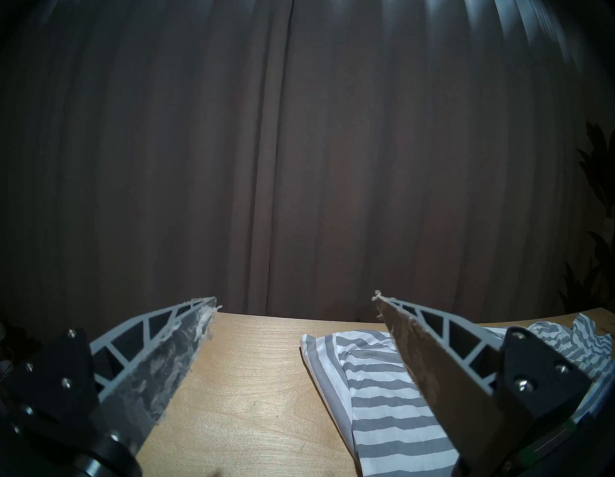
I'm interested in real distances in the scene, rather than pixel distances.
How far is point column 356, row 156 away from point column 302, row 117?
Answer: about 26.2cm
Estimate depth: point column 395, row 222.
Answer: about 101.1cm
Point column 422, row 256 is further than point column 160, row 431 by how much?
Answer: about 86.3cm
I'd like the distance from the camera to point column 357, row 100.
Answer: about 91.2cm
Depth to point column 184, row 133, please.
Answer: about 85.8cm
